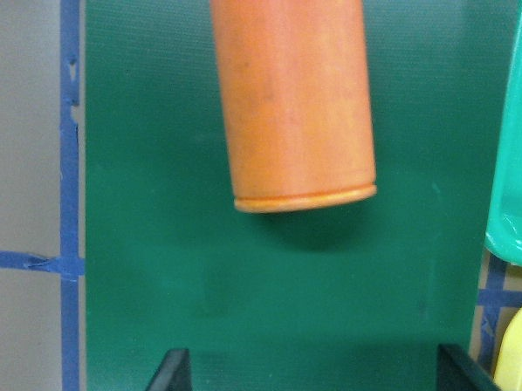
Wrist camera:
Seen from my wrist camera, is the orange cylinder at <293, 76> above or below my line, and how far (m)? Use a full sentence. Viewed through the wrist-mounted camera, the orange cylinder at <293, 76> is displaced vertically from the gripper's boresight by 0.10 meters up.
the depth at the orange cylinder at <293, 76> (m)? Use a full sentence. The distance from the camera to the orange cylinder at <293, 76> is 0.11 meters.
